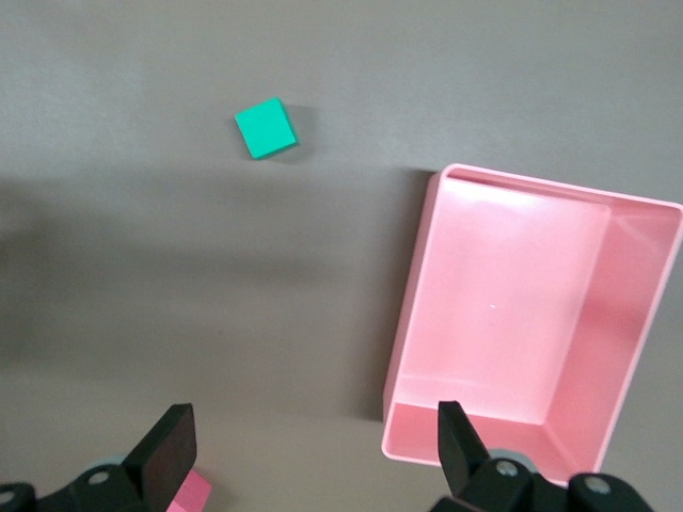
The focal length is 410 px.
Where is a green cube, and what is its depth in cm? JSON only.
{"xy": [267, 128], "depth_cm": 42.2}
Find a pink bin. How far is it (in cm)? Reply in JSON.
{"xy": [537, 280], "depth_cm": 50.8}
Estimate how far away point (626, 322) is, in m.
0.446
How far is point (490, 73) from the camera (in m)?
0.454
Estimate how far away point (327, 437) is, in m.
0.560
